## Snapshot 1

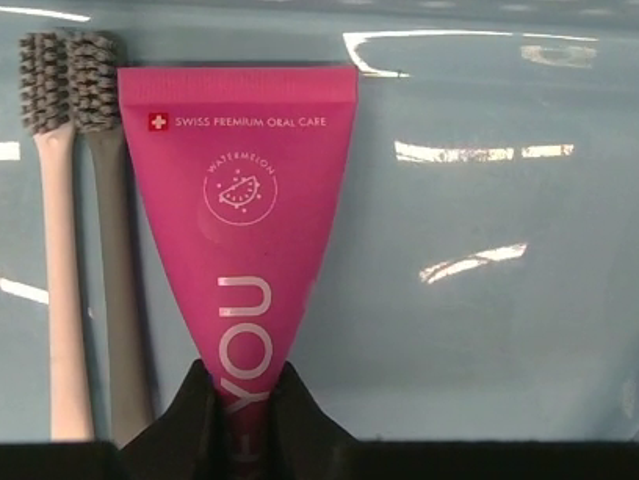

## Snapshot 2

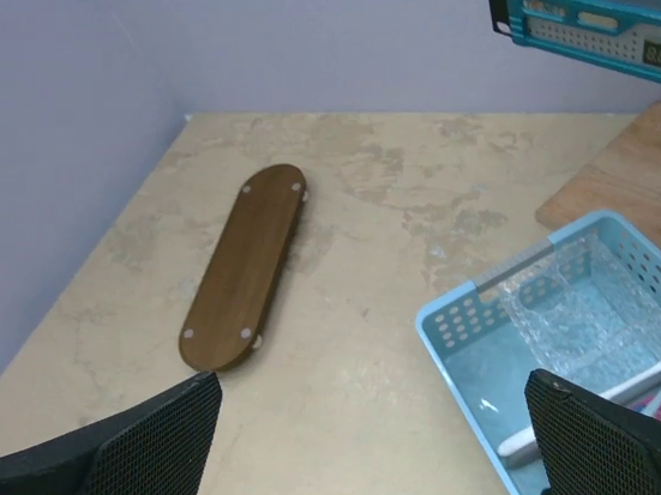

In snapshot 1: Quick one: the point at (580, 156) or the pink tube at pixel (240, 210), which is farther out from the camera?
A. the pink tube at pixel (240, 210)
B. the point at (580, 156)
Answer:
B
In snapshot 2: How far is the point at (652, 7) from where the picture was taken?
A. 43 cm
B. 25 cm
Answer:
B
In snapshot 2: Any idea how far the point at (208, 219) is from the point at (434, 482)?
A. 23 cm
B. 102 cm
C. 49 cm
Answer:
C
